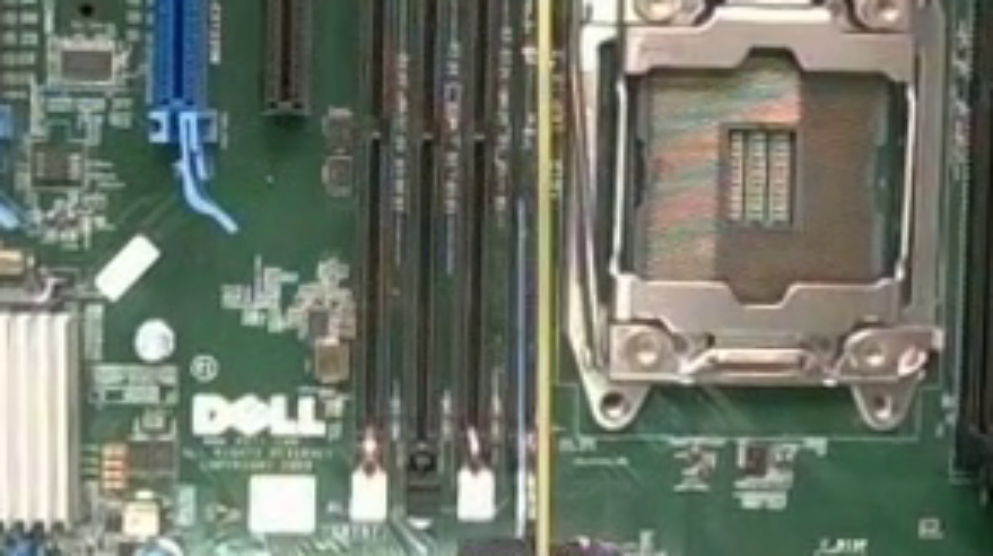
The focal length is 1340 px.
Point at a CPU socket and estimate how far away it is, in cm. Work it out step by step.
Location: (754, 106)
Edge pixels: (570, 170), (940, 175)
Span in the image = √((940 - 570)² + (175 - 170)²) = 370 px
Physical span ≈ 7.7 cm
Distance from the camera = focal length × physical span / span in the image = 1340 × 7.7 / 370 = 27.9 cm
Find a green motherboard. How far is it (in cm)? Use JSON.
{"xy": [808, 533], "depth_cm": 27.7}
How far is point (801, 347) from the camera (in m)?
0.27
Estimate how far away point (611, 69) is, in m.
0.27
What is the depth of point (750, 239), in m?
0.27
